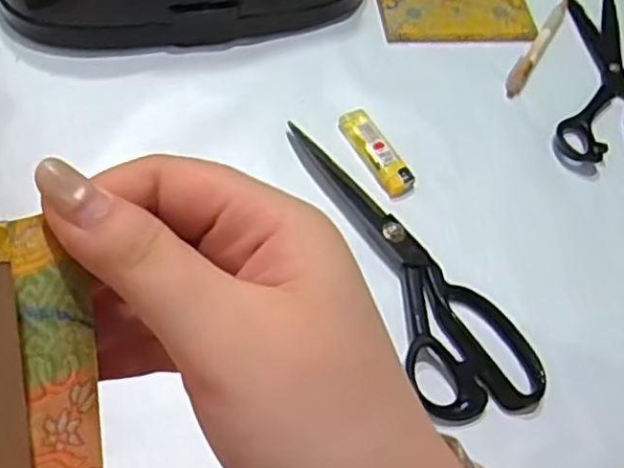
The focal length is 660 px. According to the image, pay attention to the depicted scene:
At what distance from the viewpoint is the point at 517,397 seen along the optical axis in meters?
0.404

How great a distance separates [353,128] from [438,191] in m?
0.079

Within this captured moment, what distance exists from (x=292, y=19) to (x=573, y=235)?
0.909 feet

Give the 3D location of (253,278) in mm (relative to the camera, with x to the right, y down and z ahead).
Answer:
(-16, 12, 177)

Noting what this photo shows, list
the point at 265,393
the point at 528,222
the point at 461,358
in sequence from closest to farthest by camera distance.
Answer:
1. the point at 265,393
2. the point at 461,358
3. the point at 528,222

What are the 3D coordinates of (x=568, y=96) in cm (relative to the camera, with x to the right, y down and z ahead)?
(20.1, -10.8, 55.0)

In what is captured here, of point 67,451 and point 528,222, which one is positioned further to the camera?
point 528,222

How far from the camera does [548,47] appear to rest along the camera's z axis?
1.910 ft

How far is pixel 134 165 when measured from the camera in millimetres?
189

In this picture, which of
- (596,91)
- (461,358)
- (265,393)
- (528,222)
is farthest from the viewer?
(596,91)

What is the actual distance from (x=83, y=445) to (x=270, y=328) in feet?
0.217

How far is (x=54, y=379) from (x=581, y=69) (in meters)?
0.522

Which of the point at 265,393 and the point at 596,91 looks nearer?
the point at 265,393

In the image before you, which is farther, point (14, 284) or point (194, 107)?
point (194, 107)

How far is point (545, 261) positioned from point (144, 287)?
0.362 meters

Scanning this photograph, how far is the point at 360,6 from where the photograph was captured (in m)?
0.585

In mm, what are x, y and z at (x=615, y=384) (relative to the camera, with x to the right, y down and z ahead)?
(192, 96, 433)

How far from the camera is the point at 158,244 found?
0.545 feet

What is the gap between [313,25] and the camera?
56.5 centimetres

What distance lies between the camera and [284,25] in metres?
0.554

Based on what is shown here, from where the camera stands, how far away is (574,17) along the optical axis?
60.8 centimetres

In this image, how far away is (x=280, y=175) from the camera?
48.3cm

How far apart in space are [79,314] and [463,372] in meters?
0.288
